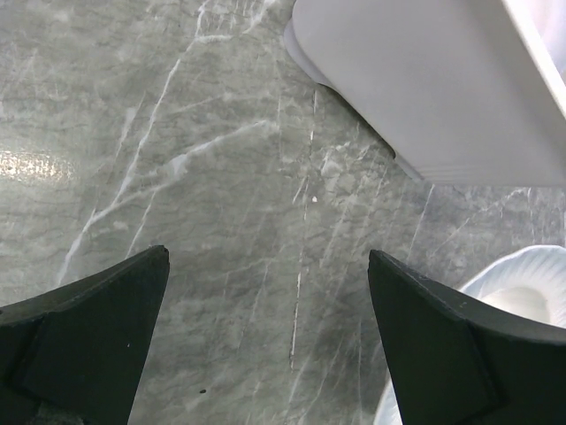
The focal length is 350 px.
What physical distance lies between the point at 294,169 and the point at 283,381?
17.7 cm

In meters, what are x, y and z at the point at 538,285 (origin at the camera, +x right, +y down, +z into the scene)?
(0.176, 0.049, 0.236)

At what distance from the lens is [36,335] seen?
7.0 centimetres

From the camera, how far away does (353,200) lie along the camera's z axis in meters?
0.330

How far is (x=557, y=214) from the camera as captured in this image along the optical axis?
0.582 m

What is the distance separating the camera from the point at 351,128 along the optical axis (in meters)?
0.330

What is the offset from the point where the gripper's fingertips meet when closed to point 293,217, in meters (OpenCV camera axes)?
(0.016, -0.016, 0.144)

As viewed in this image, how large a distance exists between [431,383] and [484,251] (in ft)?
1.424

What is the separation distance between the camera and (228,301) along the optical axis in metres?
0.262

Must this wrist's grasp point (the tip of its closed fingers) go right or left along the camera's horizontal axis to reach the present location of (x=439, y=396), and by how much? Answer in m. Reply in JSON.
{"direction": "right", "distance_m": 0.044}

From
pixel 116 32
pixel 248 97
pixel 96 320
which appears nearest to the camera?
pixel 96 320

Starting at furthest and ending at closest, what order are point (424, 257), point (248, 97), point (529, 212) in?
point (529, 212), point (424, 257), point (248, 97)

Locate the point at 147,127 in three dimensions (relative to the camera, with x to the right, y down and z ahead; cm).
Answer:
(-9.0, -5.9, 23.2)

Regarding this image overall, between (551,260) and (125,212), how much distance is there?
28.0 centimetres

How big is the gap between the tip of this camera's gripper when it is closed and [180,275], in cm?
11.7

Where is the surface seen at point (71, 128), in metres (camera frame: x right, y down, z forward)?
(-0.128, -0.052, 0.208)

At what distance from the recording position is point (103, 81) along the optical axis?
0.714 feet

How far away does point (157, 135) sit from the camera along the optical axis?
0.235 metres

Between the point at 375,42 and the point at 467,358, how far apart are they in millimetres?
209

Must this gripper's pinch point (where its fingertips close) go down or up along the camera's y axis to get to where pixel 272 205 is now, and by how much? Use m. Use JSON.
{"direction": "up", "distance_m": 0.025}

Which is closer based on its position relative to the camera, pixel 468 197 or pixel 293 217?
pixel 293 217

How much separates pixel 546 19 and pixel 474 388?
322 millimetres

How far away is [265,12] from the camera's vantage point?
0.281 m

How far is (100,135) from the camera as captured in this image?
216 mm

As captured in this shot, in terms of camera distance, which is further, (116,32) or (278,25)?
(278,25)

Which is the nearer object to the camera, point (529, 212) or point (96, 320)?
point (96, 320)

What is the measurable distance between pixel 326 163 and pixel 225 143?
9.9cm
